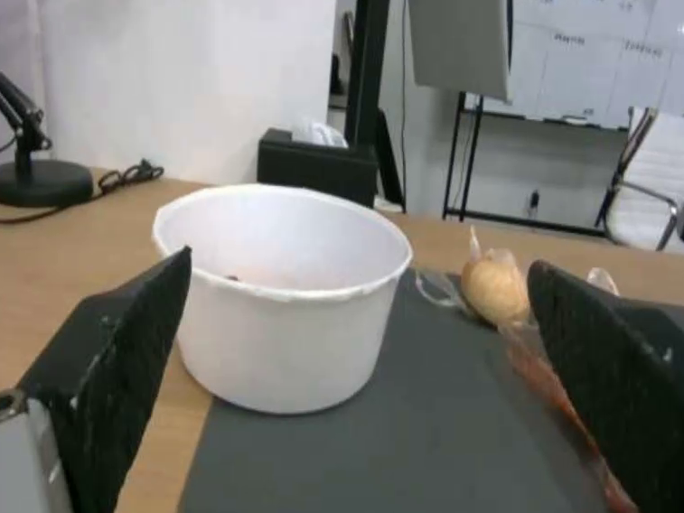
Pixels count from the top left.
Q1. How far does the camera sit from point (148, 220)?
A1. about 65.1 centimeters

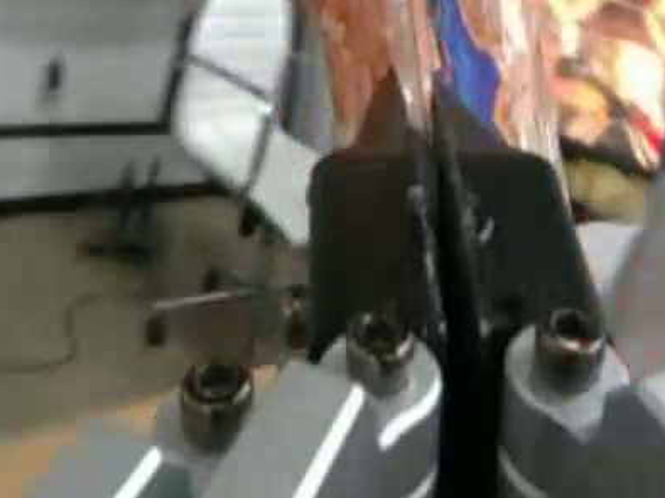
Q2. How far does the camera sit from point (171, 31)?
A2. about 331.9 centimeters

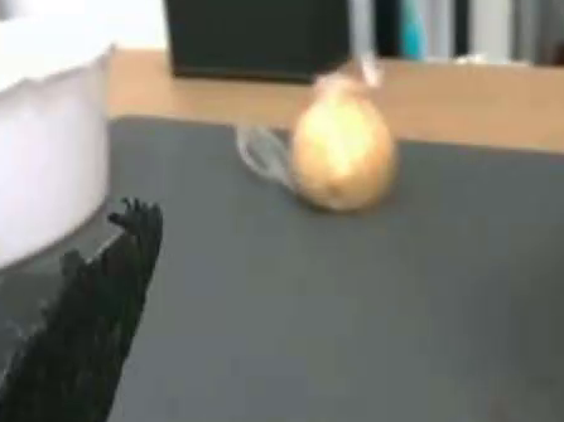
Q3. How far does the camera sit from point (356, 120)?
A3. about 43.0 centimeters

